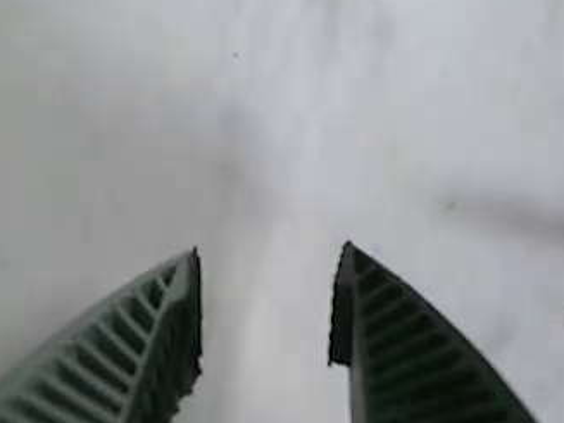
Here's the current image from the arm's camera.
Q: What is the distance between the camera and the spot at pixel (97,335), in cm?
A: 10.8 cm.
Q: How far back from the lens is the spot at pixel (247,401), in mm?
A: 156 mm.
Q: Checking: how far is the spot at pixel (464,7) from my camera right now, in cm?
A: 14.0 cm.
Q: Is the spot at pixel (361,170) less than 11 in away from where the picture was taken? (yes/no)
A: Yes.
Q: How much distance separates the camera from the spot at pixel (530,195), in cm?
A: 14.4 cm.
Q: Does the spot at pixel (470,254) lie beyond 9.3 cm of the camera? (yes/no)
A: Yes.
